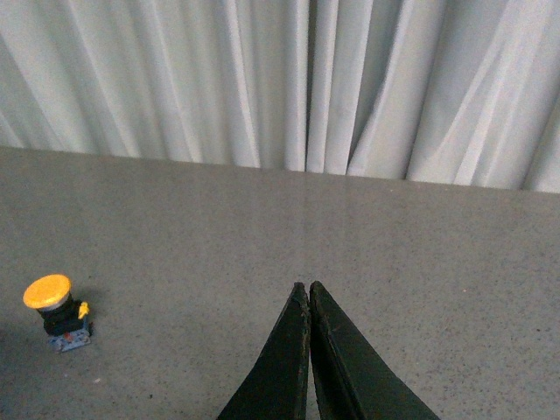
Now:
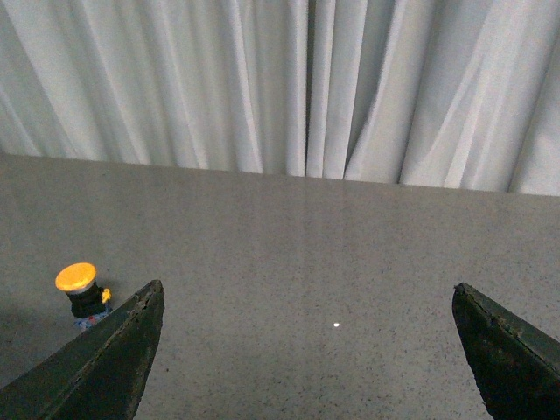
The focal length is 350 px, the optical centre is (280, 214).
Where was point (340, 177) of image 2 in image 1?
[343, 172]
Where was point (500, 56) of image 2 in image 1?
[522, 41]
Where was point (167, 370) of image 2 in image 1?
[150, 396]
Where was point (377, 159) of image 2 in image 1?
[383, 154]
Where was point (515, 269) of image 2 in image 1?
[535, 278]
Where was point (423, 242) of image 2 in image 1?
[433, 247]
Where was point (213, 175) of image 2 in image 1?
[206, 170]
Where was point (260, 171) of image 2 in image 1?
[257, 164]
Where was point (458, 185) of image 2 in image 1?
[469, 182]
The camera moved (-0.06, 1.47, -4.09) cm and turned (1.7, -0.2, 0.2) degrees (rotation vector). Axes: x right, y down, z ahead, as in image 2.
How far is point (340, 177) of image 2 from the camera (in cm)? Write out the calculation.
Same point in image 1: (343, 172)
Lens distortion: small
With the camera's turn undone = (343, 172) rotated by (-1.7, 0.2, -0.2) degrees = (344, 182)
Disparity in y = 182 − 177 = 5 px, too small to triangulate
Estimated depth ≈ 65.4 cm
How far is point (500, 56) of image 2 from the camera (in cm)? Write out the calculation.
Same point in image 1: (522, 41)
Lens distortion: small
With the camera's turn undone = (522, 41) rotated by (-1.7, 0.2, -0.2) degrees = (520, 53)
Disparity in x = 520 − 500 = 20 px
Pixels from centre = 520 − 280 = 240 px
Depth = (focal length × move right − pixels from centre × move ahead) / disparity = (350 × (-0.06) − 240 × (-4.09)) / 20 = (-21 − (-981.6)) / 20 = 960.6 / 20 = 48.0 cm
